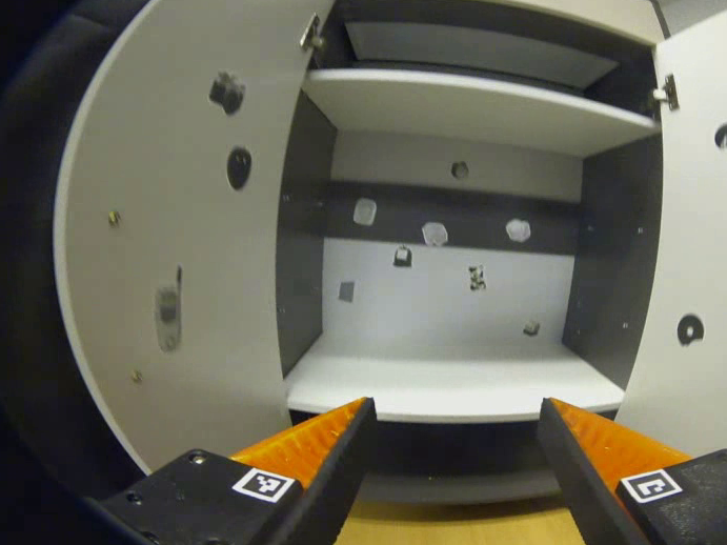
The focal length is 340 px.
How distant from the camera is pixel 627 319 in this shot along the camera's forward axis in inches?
13.32

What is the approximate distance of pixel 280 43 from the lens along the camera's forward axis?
0.227 metres

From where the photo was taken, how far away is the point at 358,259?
593mm

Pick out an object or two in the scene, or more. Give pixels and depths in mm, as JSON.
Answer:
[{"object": "open cabinet", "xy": [451, 390], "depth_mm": 390}]

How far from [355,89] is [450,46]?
234 mm

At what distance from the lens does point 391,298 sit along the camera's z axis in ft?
1.937

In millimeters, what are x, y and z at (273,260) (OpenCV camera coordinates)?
(-90, -12, 324)

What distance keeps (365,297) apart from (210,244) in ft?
1.327

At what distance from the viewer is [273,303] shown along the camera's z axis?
331 millimetres

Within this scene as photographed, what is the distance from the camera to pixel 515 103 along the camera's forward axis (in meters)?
0.327

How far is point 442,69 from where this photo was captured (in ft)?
1.686

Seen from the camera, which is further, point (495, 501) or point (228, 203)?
point (495, 501)

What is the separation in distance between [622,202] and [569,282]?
21.2 centimetres

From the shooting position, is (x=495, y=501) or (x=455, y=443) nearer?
(x=495, y=501)

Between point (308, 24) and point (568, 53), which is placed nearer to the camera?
point (308, 24)

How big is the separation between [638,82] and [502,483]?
706 millimetres

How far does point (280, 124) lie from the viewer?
289 millimetres

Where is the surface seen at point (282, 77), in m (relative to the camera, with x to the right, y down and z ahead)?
(-0.090, -0.198, 0.260)
